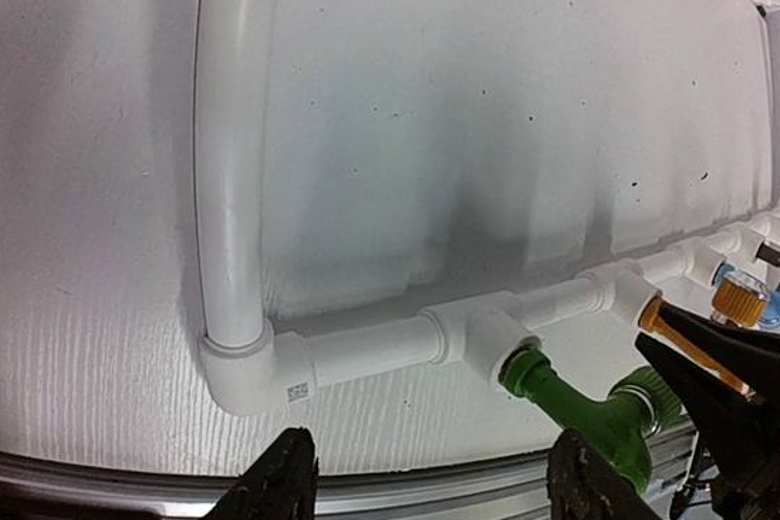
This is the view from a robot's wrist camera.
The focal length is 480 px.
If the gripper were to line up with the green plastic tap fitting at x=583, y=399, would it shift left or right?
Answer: From the hand's current position, the green plastic tap fitting at x=583, y=399 is to the right.
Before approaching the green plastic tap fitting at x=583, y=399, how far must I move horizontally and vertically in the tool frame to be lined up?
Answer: In the tool frame, pointing the fingers straight at the green plastic tap fitting at x=583, y=399 calls for a shift of 7.1 cm to the right and 9.3 cm down.
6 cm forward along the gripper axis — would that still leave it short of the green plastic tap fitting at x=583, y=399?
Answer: Yes
